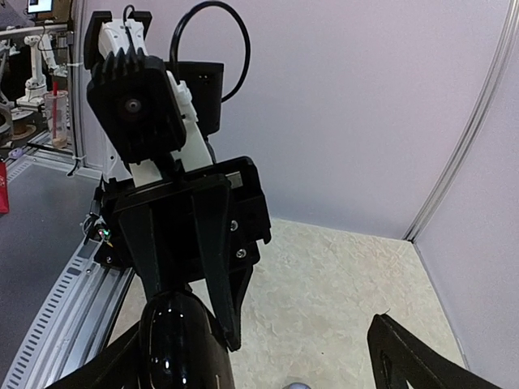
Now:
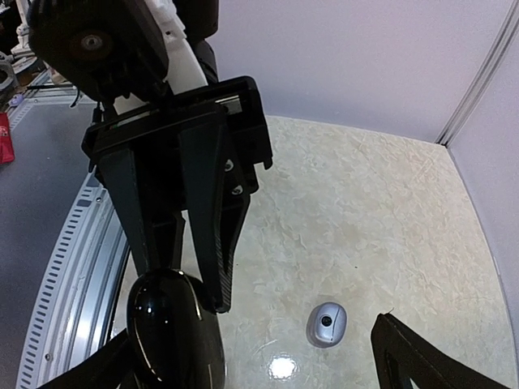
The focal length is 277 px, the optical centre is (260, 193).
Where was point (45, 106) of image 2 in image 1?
[43, 168]
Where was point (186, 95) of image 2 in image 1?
moved
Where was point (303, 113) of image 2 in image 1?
[280, 213]
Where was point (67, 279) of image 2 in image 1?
[52, 338]
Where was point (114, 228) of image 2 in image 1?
[101, 302]
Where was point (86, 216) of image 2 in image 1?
[75, 284]
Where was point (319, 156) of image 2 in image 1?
[293, 254]
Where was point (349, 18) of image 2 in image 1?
[328, 128]
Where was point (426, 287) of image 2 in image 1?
hidden
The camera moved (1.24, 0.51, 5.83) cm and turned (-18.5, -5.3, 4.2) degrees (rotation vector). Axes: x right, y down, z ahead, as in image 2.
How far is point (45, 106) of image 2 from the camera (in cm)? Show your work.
Match in image 1: (43, 168)
Lens distortion: too large to triangulate
Estimated depth ≈ 57.7 cm
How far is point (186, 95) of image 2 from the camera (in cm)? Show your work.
Match in image 1: it moved, so can't triangulate
Estimated depth ≈ 13.0 cm
